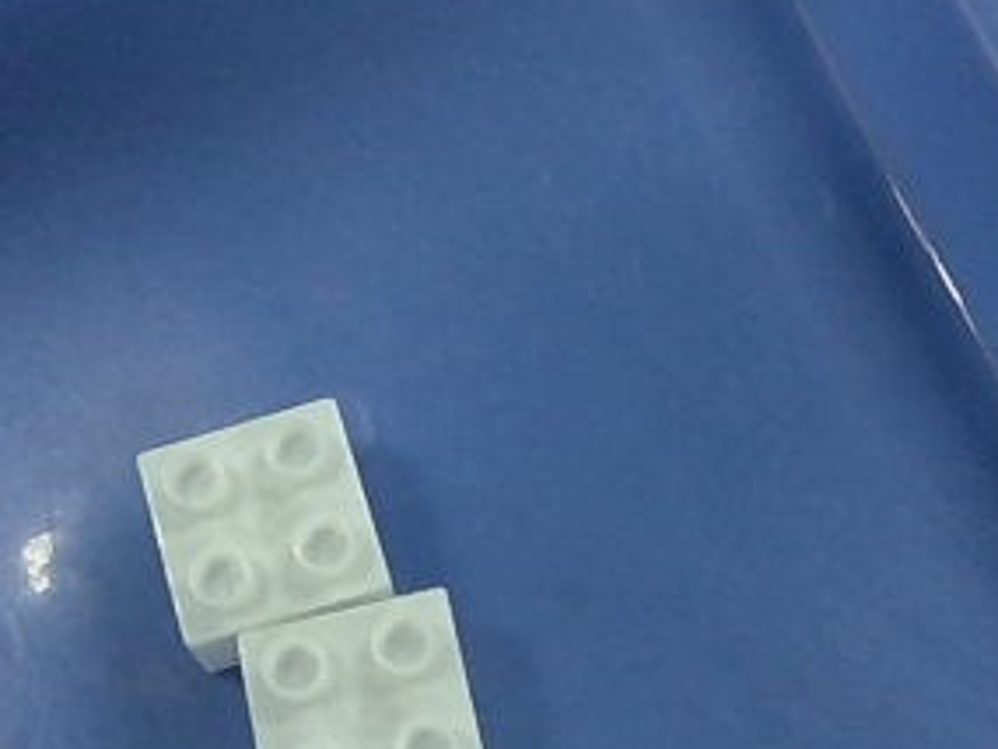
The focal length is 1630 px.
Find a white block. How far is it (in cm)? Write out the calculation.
Position in the image: (362, 715)
Opposite edges: (256, 748), (472, 699)
Apparent span = √((472 − 256)² + (748 − 699)²) = 221 px
True span ≈ 3.5 cm
Depth = focal length × true span ÷ apparent span = 1630 × 3.5 ÷ 221 = 25.8 cm
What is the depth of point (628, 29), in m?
0.307
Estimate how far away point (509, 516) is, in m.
0.283
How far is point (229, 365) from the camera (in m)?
0.294
